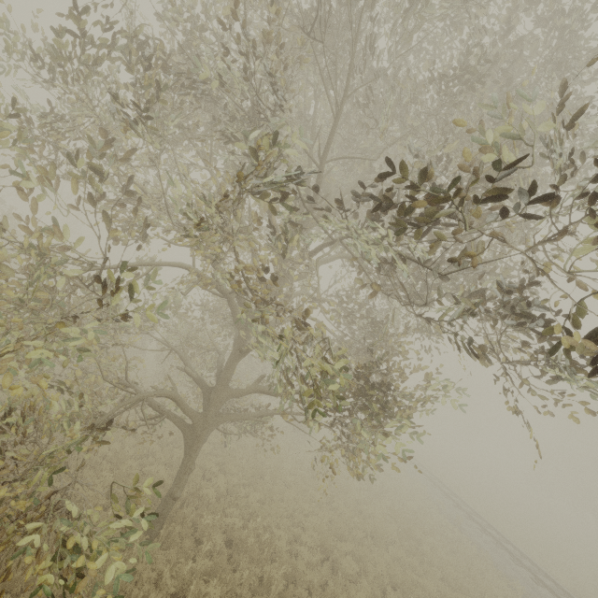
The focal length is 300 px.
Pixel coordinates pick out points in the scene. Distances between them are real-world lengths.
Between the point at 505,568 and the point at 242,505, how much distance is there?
1543 cm

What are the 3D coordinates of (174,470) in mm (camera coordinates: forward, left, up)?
(10891, 4543, -6245)

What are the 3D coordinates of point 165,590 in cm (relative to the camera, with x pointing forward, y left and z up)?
(667, 297, -652)

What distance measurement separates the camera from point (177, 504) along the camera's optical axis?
30.2ft

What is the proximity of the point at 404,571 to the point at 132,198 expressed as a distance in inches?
619

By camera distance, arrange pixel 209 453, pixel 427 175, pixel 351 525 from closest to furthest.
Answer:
pixel 427 175 < pixel 351 525 < pixel 209 453

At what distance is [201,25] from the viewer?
19.1ft

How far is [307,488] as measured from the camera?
14.1 m

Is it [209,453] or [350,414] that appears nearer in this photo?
[350,414]

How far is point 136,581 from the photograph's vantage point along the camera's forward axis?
687cm

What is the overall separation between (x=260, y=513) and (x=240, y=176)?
11.6 meters

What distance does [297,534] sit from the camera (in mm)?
10859

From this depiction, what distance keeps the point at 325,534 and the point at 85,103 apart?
573 inches

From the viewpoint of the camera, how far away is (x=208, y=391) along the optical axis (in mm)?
8672

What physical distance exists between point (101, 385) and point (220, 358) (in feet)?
11.1

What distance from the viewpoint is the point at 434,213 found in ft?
9.44

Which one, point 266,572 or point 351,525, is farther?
point 351,525

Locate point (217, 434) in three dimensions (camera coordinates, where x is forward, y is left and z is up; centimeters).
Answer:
(1546, 423, -703)

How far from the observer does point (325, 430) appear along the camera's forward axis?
26266 mm

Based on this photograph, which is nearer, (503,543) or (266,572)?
(266,572)

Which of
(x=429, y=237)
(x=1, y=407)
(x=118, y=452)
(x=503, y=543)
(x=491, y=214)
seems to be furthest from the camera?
(x=503, y=543)
